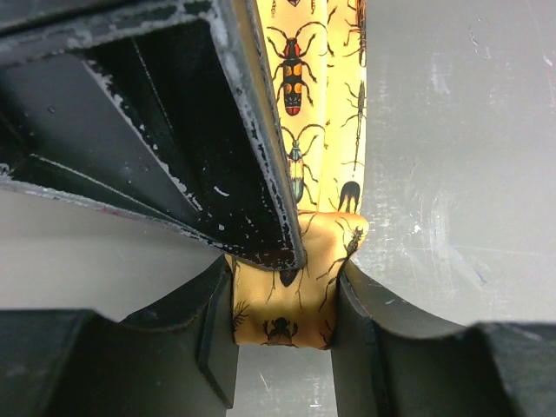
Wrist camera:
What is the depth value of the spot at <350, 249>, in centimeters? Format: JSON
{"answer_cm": 12.0}
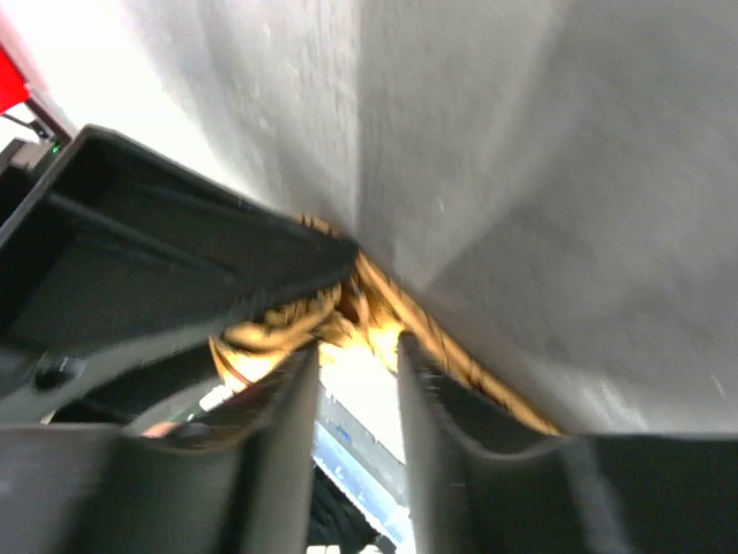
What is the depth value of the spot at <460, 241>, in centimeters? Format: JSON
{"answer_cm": 9.8}
